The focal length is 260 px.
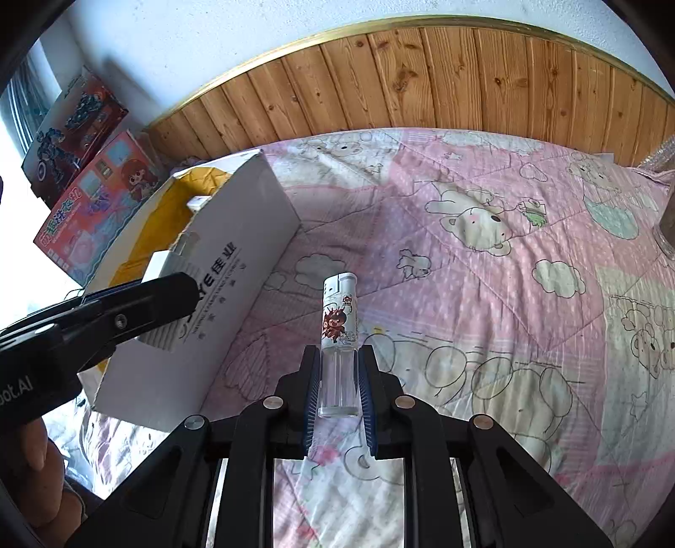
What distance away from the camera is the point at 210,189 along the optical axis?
0.34 metres

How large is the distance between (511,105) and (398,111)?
0.22 meters

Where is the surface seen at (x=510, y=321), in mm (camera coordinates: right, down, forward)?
(149, 31, 187)

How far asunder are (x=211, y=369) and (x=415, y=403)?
0.23 meters

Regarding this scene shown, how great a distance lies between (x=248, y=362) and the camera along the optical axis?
0.795 ft

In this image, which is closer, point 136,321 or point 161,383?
point 136,321

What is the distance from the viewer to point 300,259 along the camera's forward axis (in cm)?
30.2

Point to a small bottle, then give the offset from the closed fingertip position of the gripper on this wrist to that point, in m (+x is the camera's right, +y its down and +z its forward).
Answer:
(338, 321), offset (0.000, -0.019, 0.002)

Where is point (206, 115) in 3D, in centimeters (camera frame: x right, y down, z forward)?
(-35.1, -45.6, 52.0)

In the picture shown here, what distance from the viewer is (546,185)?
25.5 cm

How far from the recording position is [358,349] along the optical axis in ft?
0.41

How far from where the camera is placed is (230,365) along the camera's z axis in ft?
0.81

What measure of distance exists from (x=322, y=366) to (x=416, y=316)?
0.420 feet

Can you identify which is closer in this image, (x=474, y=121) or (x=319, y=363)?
(x=319, y=363)

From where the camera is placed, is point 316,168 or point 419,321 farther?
point 316,168

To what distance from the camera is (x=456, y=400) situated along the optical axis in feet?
0.56

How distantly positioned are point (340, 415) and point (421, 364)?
0.11 meters

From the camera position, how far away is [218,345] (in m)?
0.24
